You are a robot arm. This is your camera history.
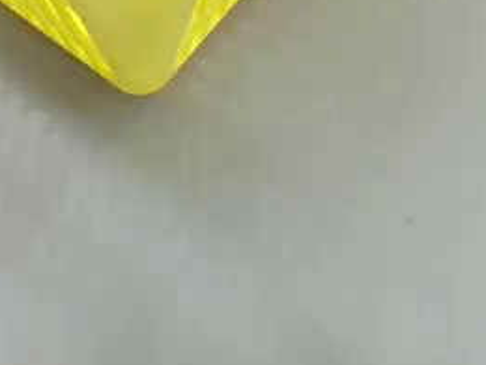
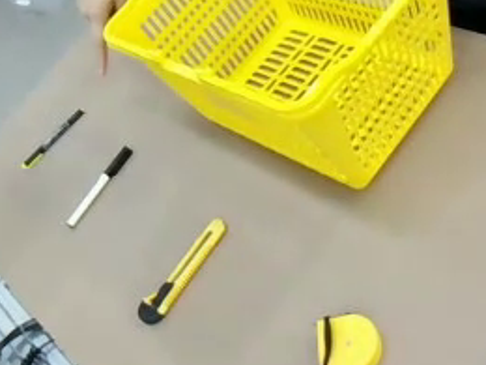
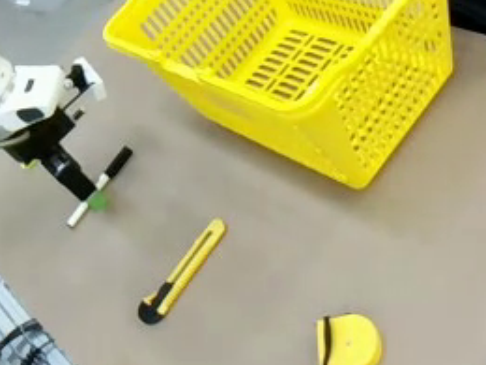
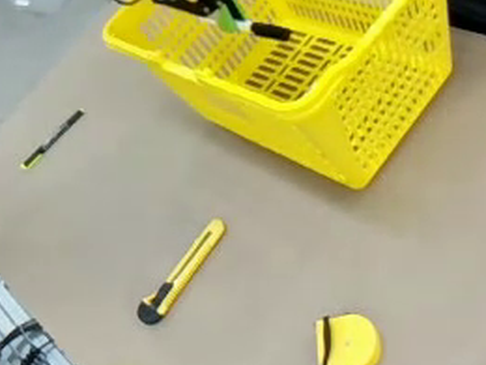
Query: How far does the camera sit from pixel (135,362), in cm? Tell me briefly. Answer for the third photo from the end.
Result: 73.3 cm from the camera.
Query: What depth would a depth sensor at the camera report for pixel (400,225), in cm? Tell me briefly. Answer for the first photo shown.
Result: Roughly 26.5 cm from the viewpoint.
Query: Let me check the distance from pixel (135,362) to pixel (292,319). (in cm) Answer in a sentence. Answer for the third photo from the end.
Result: That's roughly 19.0 cm.
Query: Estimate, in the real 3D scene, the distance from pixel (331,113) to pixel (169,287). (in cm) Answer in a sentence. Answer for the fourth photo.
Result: My estimate is 28.7 cm.
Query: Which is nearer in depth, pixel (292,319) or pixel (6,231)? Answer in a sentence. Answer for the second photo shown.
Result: Pixel (292,319) is closest.
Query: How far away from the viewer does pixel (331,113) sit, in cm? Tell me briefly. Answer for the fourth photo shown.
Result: About 59.9 cm.
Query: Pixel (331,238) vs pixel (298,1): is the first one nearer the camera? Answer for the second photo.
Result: Yes.
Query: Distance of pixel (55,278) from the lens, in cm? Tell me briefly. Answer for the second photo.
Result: Depth: 87.0 cm.
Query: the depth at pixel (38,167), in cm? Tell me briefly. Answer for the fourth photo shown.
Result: Approximately 102.8 cm.
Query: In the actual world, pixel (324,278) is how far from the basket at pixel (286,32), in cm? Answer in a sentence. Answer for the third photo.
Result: The distance is about 38.1 cm.
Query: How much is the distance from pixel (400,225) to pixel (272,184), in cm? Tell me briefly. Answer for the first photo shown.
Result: ~5.4 cm
